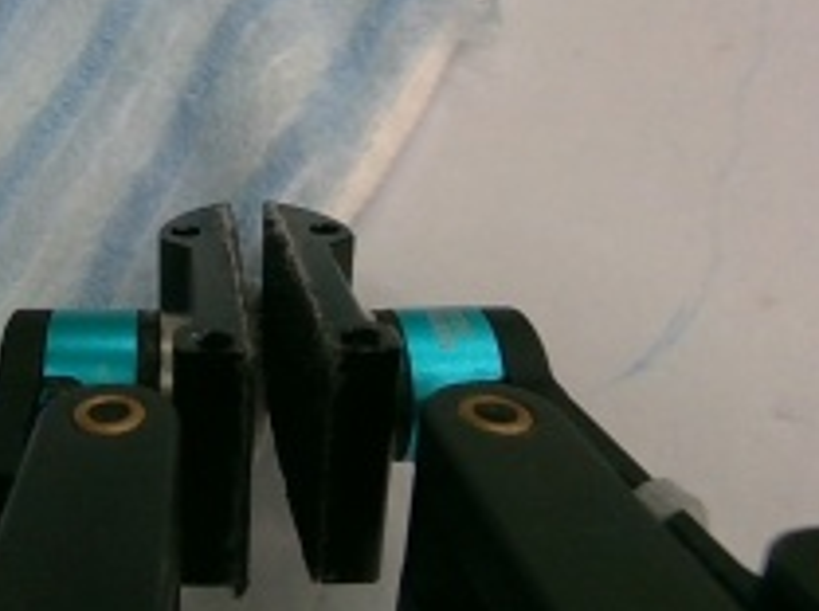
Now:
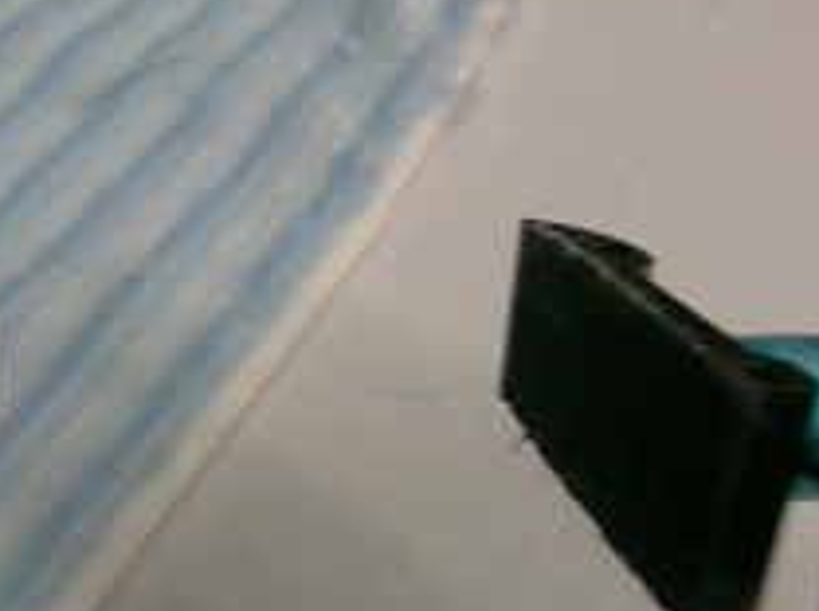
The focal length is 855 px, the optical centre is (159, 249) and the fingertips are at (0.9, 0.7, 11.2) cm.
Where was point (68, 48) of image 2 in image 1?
out of view
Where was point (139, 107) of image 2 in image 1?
[32, 32]
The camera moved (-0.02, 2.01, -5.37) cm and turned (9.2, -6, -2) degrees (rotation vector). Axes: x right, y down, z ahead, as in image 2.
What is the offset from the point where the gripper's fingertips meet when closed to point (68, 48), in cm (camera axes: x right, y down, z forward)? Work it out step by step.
In image 1: out of view, so can't triangulate
Estimated depth ≈ 21.6 cm
Right of the camera = (x − centre x) × depth ÷ focal length = (68 − 159) × 21.6 ÷ 855 = -2.3 cm
Down from the camera = (y − centre y) × depth ÷ focal length = (48 − 249) × 21.6 ÷ 855 = -5.1 cm
From the fingertips = (right, down, depth) − fingertips = (-2.3, -5.1, 21.6) − (0.9, 0.7, 11.2) = (-3.2, -5.8, 10.4) cm
Between the fingers? no
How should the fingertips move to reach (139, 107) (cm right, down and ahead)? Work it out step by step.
In image 1: (32, 32)
Lens distortion: small
With the camera's turn undone = (32, 32) rotated by (-9.2, 6, 2) degrees = (130, 172)
Disparity in y = 172 − 107 = 65 px
Pixels from centre = 172 − 249 = -77 px
Depth = (focal length × move down − pixels from centre × move ahead) ÷ disparity = (855 × 2.01 − (-77) × (-5.37)) ÷ 65 = (1718.55 − 413.49) ÷ 65 = 1305.06 ÷ 65 = 20.1 cm
Right of the camera = (x − centre x) × depth ÷ focal length = (139 − 159) × 20.1 ÷ 855 = -0.5 cm
Down from the camera = (y − centre y) × depth ÷ focal length = (107 − 249) × 20.1 ÷ 855 = -3.3 cm
From the fingertips = (right, down, depth) − fingertips = (-0.5, -3.3, 20.1) − (0.9, 0.7, 11.2) = (-1.4, -4.0, 8.9) cm
Between the fingers? no
